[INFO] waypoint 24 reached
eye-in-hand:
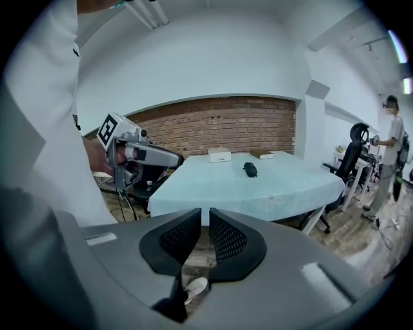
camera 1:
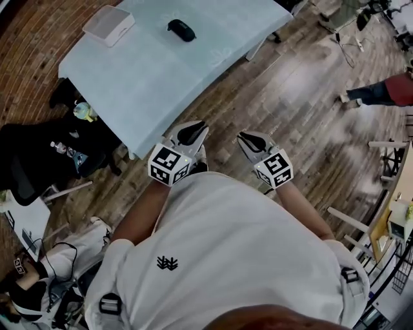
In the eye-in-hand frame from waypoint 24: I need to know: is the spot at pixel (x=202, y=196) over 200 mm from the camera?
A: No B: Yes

B

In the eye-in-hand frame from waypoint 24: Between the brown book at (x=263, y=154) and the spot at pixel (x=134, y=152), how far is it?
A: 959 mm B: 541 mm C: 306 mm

A

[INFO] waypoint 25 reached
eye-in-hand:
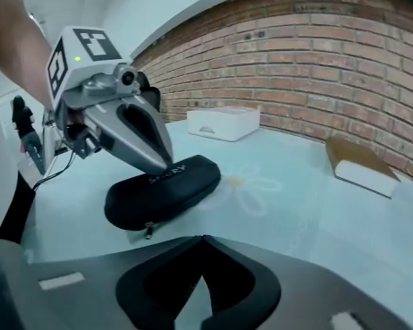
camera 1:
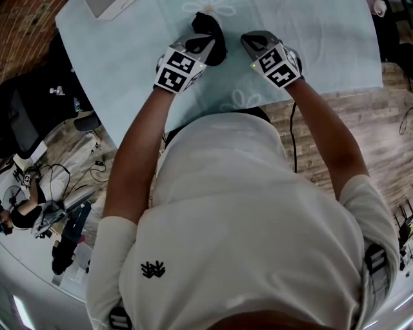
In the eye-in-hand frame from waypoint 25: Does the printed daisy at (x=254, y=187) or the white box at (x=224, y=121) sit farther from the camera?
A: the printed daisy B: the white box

B

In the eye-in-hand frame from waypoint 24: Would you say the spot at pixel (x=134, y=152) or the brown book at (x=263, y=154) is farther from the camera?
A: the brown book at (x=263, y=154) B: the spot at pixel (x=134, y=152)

A

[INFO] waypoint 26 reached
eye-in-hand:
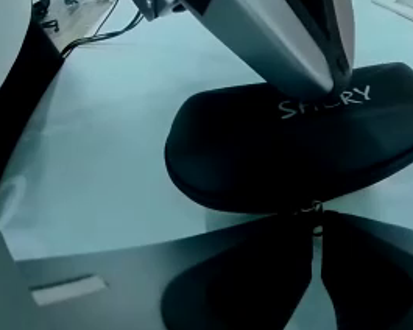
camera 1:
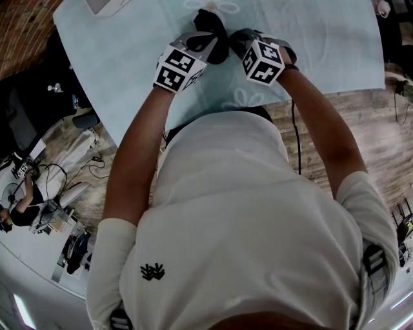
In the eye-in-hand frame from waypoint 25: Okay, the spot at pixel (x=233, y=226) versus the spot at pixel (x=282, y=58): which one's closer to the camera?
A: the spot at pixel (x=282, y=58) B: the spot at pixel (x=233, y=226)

B

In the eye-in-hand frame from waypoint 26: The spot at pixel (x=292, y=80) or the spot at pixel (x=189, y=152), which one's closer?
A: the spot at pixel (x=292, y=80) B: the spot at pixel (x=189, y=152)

A

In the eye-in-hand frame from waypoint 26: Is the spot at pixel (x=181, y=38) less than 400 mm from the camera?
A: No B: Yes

B

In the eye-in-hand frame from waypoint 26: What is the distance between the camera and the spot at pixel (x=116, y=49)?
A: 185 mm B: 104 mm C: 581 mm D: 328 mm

D

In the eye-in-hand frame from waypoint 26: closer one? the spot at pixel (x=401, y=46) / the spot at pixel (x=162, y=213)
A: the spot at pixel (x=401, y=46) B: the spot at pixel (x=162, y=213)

B

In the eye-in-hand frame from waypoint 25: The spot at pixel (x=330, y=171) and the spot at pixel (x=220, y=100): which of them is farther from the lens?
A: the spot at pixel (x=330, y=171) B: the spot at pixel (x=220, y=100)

B

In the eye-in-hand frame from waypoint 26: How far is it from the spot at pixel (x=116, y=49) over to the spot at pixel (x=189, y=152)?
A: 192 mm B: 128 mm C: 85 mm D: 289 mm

D

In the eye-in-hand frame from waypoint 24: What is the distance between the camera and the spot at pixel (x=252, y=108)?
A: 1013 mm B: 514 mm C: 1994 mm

A

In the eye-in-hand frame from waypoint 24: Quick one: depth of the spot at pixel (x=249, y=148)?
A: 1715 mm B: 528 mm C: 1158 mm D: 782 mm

C

